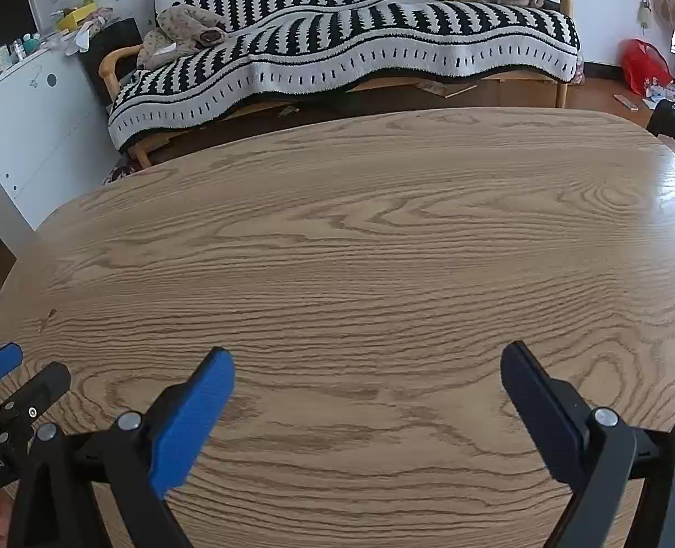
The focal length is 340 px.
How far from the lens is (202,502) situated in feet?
0.580

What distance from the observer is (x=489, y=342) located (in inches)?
8.22

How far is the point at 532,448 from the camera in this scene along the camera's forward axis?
0.159 metres

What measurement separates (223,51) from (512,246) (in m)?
1.043

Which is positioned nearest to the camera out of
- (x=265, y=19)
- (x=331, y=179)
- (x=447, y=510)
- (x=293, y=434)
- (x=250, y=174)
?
(x=447, y=510)

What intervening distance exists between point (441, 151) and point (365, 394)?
0.274 m

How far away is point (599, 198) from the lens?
26.0cm

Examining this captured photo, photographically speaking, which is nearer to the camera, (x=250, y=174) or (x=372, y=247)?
(x=372, y=247)

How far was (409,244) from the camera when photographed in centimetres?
27.5

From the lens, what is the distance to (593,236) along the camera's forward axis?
237 millimetres

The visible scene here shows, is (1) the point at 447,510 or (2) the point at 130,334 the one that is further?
(2) the point at 130,334

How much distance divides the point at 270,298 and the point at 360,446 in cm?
13.7

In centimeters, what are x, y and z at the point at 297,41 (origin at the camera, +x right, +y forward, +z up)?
(-13.2, 80.9, 66.9)

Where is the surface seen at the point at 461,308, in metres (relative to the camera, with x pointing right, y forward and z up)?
(0.088, 0.230, -0.026)

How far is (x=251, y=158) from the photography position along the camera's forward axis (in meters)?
0.416

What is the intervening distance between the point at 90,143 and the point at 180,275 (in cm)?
155.1

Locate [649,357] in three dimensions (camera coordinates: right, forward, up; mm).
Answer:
(225, 162, -67)

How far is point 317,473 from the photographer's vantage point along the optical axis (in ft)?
0.595

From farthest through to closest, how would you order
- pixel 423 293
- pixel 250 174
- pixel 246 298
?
pixel 250 174, pixel 246 298, pixel 423 293

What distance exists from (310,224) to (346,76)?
2.492 ft

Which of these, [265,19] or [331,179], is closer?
[331,179]

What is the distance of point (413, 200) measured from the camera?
30.7 cm

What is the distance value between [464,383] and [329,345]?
0.096 metres
